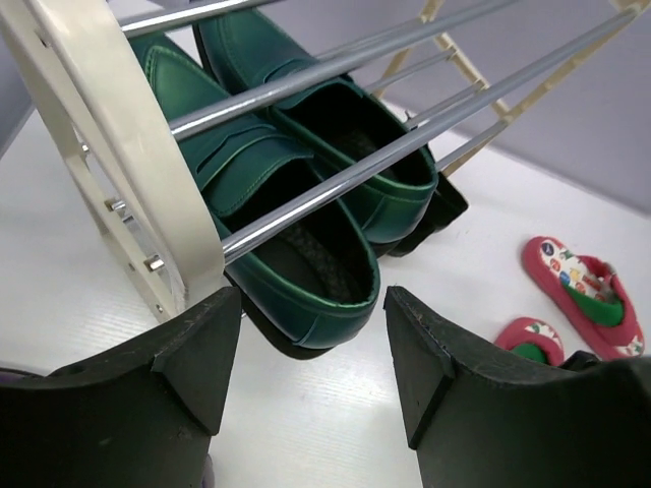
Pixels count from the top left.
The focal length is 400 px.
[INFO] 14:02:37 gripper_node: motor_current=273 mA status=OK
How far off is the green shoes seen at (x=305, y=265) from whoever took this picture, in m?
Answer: 0.296 m.
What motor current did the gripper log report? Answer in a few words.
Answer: 273 mA
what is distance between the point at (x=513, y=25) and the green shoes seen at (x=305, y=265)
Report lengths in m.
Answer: Somewhere around 0.486 m.
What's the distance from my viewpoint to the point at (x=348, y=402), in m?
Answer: Estimated at 0.504 m.
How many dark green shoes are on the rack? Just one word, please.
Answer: Two
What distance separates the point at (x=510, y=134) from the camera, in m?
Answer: 0.718 m, roughly.
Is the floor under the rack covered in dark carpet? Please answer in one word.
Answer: No
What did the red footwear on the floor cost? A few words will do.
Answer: Can't tell from the photo
